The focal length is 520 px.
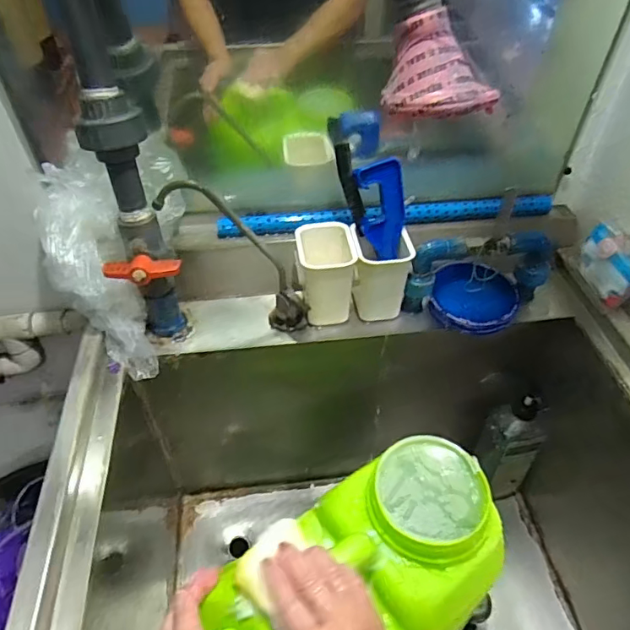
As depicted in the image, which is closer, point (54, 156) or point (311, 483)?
point (54, 156)

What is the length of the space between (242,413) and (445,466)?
0.529 metres

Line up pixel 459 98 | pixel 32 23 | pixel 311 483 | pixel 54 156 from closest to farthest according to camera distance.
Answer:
1. pixel 459 98
2. pixel 32 23
3. pixel 54 156
4. pixel 311 483

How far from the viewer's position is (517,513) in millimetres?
901

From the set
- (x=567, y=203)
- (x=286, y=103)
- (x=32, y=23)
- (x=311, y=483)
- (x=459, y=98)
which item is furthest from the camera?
(x=286, y=103)

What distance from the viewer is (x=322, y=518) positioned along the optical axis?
1.789 ft

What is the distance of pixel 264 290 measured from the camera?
0.750 m

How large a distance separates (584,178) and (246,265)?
0.502 meters

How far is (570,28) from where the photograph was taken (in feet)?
2.570

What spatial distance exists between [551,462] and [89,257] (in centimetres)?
75.5

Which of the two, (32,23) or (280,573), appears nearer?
(280,573)

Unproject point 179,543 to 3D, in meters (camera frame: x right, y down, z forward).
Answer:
(-0.224, 0.378, 0.857)

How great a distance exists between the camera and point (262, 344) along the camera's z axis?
0.687 m

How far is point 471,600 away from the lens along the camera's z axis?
0.504 metres

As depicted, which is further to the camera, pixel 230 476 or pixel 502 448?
pixel 230 476

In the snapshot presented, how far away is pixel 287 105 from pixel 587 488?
89.1cm

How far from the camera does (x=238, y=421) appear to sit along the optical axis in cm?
98.2

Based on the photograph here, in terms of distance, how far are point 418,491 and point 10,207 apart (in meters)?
0.635

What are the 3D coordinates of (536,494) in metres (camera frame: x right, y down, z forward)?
(0.379, 0.307, 0.885)

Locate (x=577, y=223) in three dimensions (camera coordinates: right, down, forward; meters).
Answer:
(0.387, -0.135, 0.766)

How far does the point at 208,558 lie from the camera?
84.1cm

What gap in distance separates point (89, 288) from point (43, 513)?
0.805ft

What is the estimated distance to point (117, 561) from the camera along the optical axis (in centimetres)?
89.7
